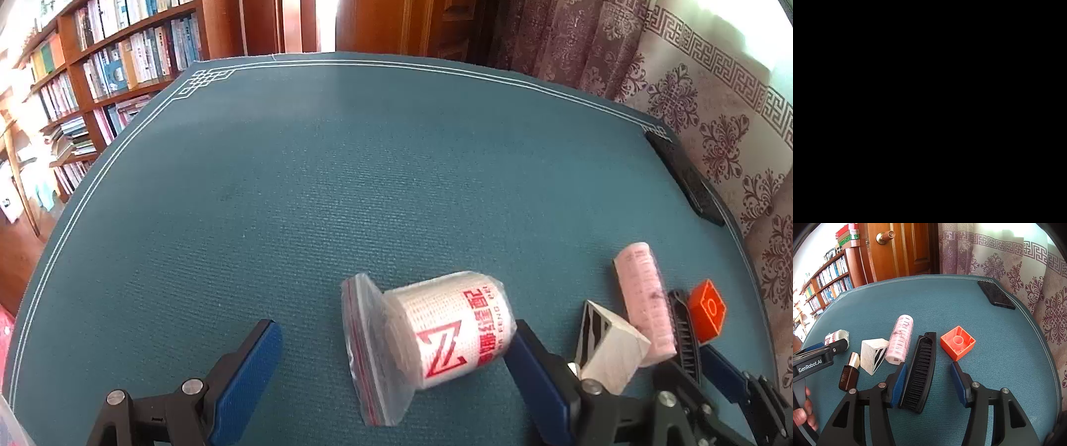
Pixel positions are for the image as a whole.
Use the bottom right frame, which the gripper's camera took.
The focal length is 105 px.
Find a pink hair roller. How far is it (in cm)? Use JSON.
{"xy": [900, 339], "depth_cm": 12.5}
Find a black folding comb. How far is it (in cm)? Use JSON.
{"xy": [921, 370], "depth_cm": 11.0}
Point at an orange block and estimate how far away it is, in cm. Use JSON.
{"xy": [957, 342], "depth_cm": 12.6}
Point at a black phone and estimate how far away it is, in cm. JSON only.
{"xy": [996, 295], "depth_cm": 23.0}
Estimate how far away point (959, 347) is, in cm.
11.8
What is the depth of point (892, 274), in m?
0.454
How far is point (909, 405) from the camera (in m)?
0.087
